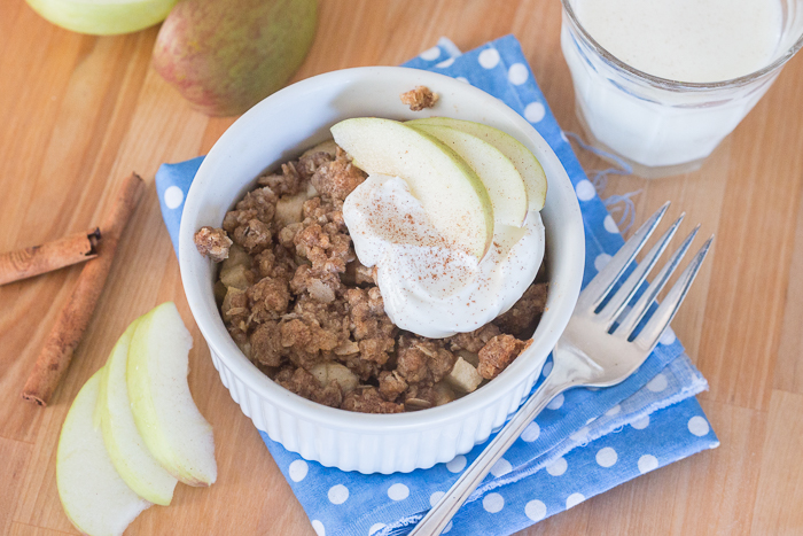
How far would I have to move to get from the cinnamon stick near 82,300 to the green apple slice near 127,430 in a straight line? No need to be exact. Straight line: 0.06 m.
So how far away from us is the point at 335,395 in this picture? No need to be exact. 0.40 m.
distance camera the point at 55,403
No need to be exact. Roughly 0.45 m.
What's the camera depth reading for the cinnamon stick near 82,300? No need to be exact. That's 0.46 m.
